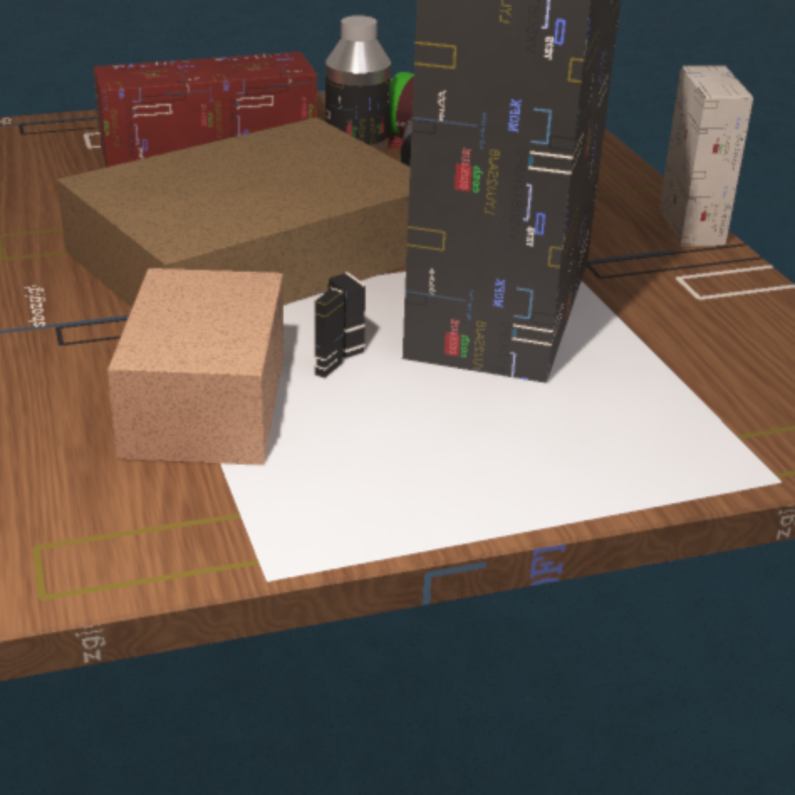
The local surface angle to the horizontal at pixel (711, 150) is 90 degrees.
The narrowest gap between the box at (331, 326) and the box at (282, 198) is 3.2 inches.
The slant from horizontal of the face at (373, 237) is 90 degrees.
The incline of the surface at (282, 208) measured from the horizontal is 0 degrees.
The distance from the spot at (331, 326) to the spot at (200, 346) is 4.2 inches.
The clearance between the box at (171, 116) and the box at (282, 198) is 2.3 inches.
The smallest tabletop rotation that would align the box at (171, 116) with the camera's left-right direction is 17 degrees.
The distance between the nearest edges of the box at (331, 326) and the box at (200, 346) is 0.9 inches.
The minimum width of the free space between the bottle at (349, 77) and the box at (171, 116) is 0.4 inches.
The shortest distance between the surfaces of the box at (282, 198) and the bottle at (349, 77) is 2.2 inches.
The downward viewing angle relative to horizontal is 33 degrees.
